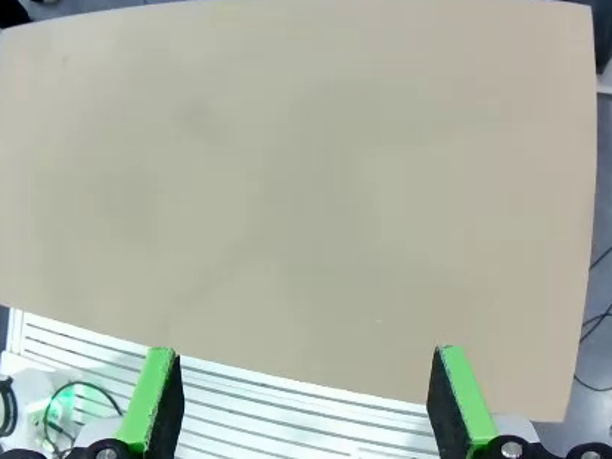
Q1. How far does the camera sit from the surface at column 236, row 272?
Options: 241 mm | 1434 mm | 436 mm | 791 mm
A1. 791 mm

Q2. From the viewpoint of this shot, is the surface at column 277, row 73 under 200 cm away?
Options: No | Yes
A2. Yes

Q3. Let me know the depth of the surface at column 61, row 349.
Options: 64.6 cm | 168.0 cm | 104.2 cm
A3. 104.2 cm

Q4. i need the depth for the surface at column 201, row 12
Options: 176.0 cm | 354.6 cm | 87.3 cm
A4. 87.3 cm

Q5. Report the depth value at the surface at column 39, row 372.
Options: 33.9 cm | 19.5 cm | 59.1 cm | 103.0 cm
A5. 103.0 cm

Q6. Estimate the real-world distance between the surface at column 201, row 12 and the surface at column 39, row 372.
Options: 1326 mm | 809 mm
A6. 809 mm

